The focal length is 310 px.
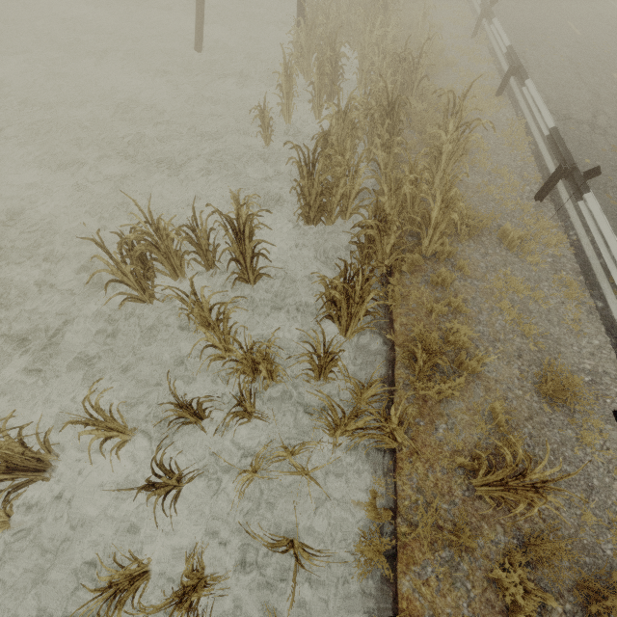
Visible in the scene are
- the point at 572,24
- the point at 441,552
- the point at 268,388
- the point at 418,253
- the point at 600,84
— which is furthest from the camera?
the point at 572,24

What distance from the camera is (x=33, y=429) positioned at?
4.61 m

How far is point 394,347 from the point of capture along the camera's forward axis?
530cm

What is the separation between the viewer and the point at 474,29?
483 inches

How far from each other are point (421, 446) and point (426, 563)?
1.30 metres

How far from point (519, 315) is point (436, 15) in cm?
1559

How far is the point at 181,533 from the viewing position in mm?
4027

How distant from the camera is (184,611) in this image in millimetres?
3002

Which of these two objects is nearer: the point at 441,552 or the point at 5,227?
the point at 441,552

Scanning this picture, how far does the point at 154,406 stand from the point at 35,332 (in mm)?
2698

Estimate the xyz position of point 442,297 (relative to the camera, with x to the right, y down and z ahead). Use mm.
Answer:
(2471, -204, 5668)

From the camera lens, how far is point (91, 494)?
13.9 feet

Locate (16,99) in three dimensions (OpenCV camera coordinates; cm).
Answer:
(-874, -625, 924)

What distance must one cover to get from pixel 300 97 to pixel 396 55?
310 cm

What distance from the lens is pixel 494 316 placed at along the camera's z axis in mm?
5465

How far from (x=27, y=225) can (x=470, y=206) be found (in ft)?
31.3

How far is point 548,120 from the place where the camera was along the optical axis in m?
7.59

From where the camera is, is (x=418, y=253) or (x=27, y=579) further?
(x=418, y=253)

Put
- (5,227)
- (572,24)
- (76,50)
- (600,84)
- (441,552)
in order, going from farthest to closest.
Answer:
(572,24)
(76,50)
(600,84)
(5,227)
(441,552)

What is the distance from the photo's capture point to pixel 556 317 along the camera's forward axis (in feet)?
18.2

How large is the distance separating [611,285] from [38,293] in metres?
10.8

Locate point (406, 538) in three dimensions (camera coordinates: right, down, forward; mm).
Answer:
(1227, 2884, 3869)

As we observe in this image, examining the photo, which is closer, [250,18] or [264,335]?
[264,335]
